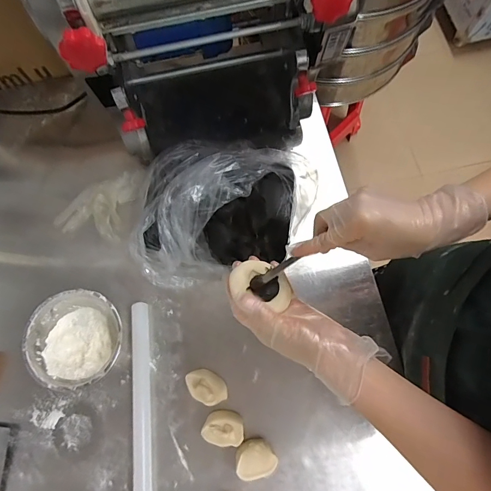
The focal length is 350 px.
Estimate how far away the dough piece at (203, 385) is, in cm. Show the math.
Opposite edges: (186, 387), (227, 387)
True size ≈ 6.3 cm
Apparent size = 227 - 186 = 41 px
Depth = focal length * true size / apparent size = 350 * 6.3 / 41 = 53.8 cm
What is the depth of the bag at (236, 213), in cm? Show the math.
Opposite edges: (143, 202), (313, 202)
True size ≈ 28.1 cm
Apparent size = 313 - 143 = 170 px
Depth = focal length * true size / apparent size = 350 * 28.1 / 170 = 57.9 cm
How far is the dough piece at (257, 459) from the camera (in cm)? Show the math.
Opposite edges: (255, 437), (255, 480)
True size ≈ 6.3 cm
Apparent size = 480 - 437 = 43 px
Depth = focal length * true size / apparent size = 350 * 6.3 / 43 = 51.3 cm
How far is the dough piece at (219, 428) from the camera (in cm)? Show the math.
Opposite edges: (201, 430), (244, 430)
True size ≈ 6.5 cm
Apparent size = 244 - 201 = 43 px
Depth = focal length * true size / apparent size = 350 * 6.5 / 43 = 52.9 cm
